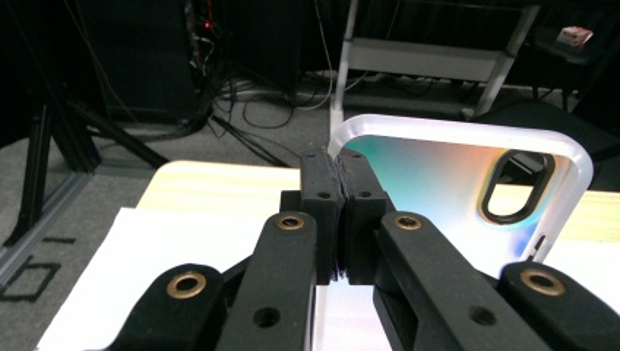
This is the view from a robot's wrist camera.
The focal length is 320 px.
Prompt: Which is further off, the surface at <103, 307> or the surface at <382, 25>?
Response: the surface at <382, 25>

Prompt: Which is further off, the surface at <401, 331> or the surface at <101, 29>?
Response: the surface at <101, 29>

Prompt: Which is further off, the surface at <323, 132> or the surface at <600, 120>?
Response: the surface at <323, 132>

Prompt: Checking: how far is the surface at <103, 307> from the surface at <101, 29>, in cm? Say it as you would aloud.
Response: one hundred twenty-eight centimetres

